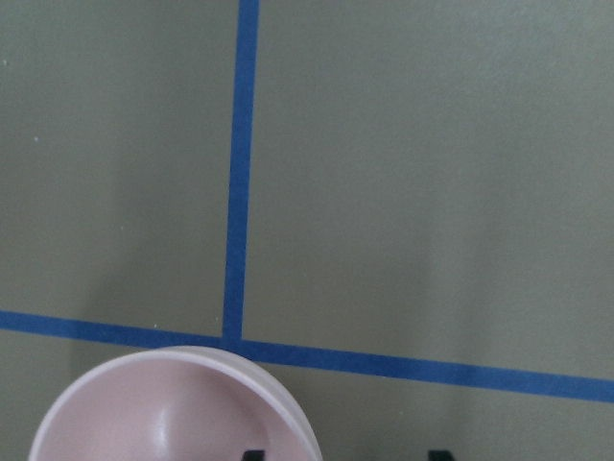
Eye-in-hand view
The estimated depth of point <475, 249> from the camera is 7.9 inches.
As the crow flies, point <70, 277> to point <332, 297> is 5.3 inches.
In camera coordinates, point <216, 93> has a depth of 8.4 inches.
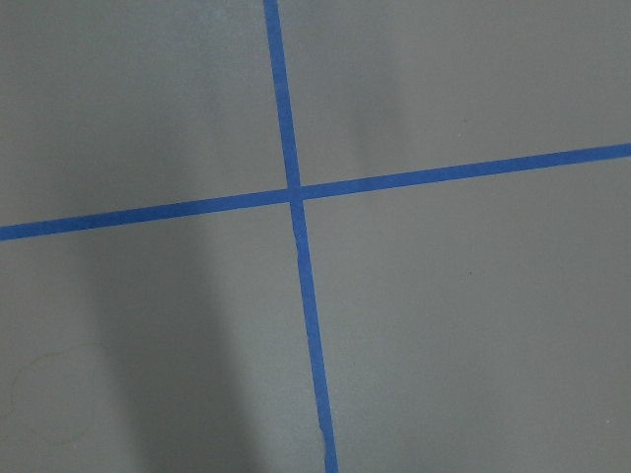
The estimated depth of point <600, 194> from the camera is 14.0 inches.
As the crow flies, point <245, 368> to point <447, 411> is 6.4 inches.
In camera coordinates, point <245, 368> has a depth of 13.8 inches.
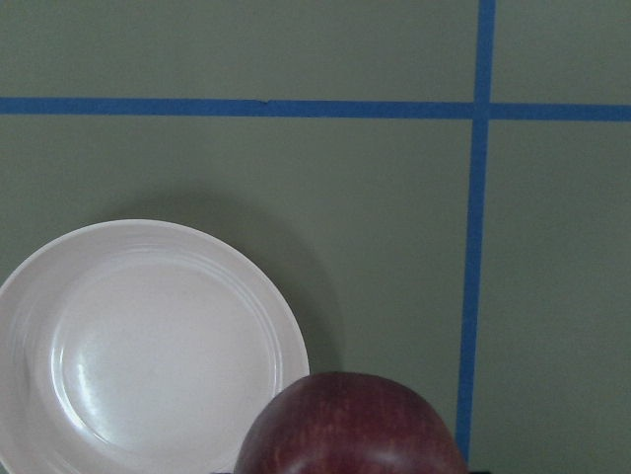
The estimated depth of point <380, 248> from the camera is 11.7 inches.
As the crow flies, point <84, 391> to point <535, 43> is 14.2 inches.
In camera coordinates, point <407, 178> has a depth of 11.4 inches.
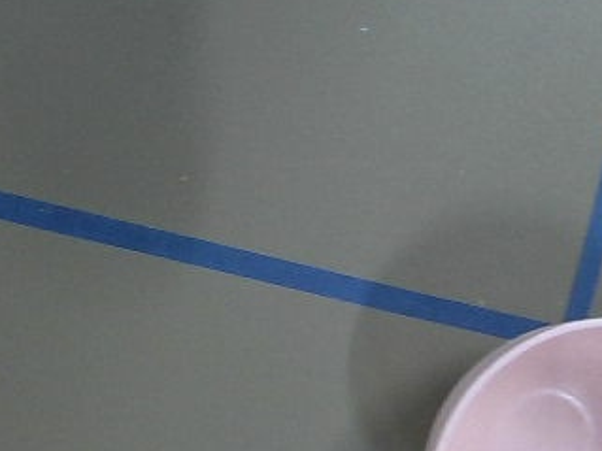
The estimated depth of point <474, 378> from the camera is 11.7 inches.
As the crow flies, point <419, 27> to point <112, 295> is 6.1 inches.
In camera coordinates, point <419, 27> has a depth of 13.3 inches.
